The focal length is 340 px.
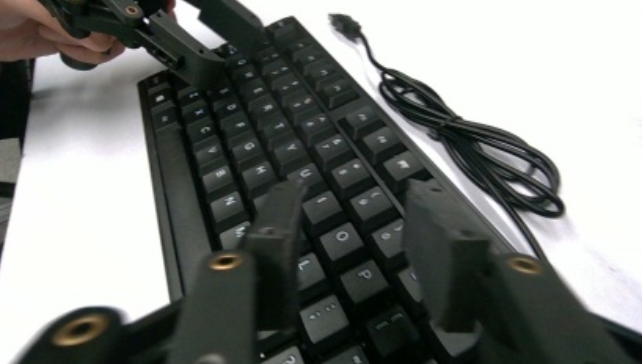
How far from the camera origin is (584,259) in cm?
13.6

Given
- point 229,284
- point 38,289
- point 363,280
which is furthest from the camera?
point 38,289

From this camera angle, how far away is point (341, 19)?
26.6 centimetres

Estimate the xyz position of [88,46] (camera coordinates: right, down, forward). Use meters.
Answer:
(-0.148, -0.087, 0.215)

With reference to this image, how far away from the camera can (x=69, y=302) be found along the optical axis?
16.1cm

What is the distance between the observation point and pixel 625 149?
0.541ft

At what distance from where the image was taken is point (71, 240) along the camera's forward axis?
18.4 cm

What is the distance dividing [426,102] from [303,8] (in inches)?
6.70

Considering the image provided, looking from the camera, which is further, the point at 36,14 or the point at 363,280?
the point at 36,14

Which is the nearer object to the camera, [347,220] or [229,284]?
[229,284]

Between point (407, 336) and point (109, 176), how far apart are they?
196 millimetres

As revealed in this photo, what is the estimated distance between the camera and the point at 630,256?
0.438 ft

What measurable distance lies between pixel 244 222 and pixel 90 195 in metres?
0.12

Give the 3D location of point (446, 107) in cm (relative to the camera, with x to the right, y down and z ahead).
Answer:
(6.9, -4.1, 18.7)

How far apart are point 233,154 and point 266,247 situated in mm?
117

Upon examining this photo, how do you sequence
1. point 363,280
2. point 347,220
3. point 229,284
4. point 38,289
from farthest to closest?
point 38,289 → point 347,220 → point 363,280 → point 229,284

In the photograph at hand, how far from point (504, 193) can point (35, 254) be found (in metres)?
0.24

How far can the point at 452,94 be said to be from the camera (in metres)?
0.21

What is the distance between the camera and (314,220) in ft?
0.48

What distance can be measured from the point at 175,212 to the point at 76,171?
4.10 inches

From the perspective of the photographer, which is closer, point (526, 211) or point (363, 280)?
point (363, 280)

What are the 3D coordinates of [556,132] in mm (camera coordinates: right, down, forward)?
(124, -26, 178)

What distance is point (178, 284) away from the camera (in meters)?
0.14
